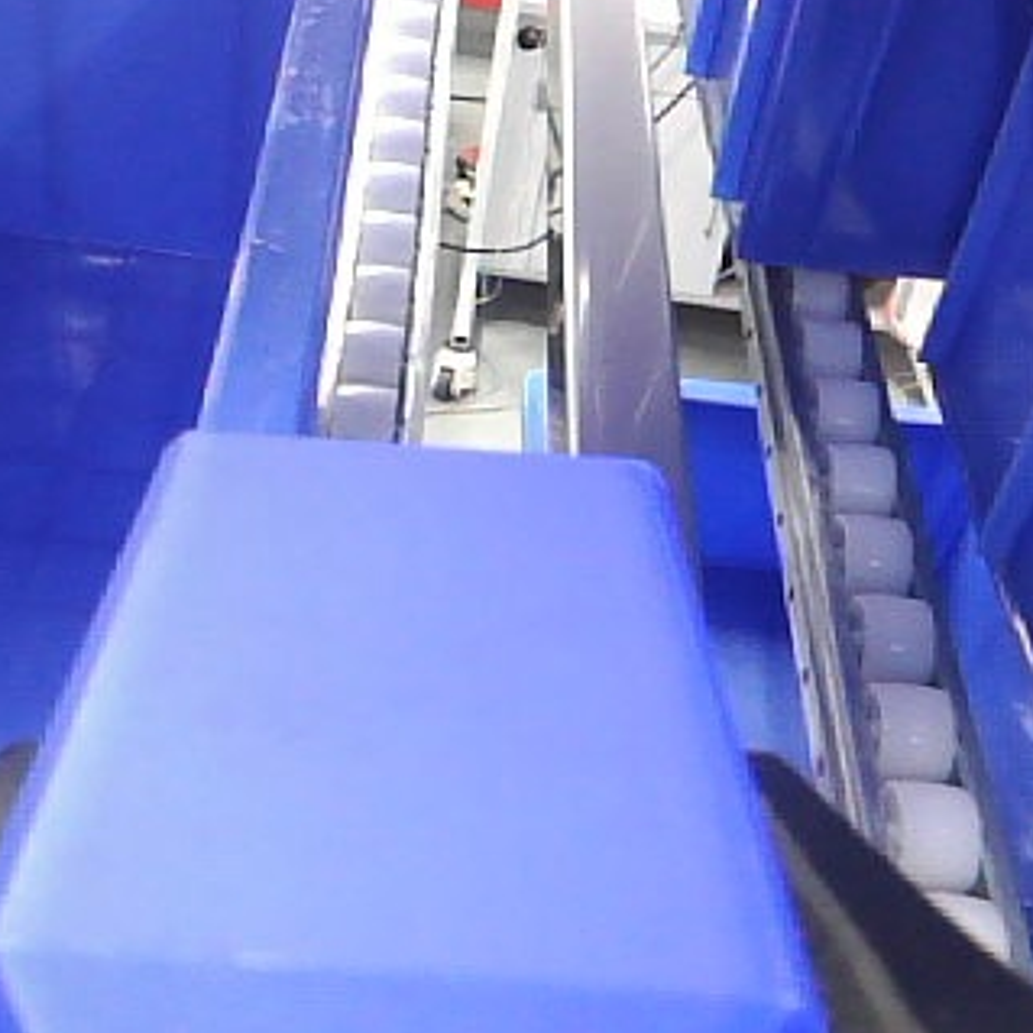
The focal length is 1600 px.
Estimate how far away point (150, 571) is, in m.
0.108
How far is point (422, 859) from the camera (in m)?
0.084
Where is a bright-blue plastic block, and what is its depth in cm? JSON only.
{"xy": [380, 973], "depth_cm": 7.6}
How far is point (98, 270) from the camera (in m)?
0.579
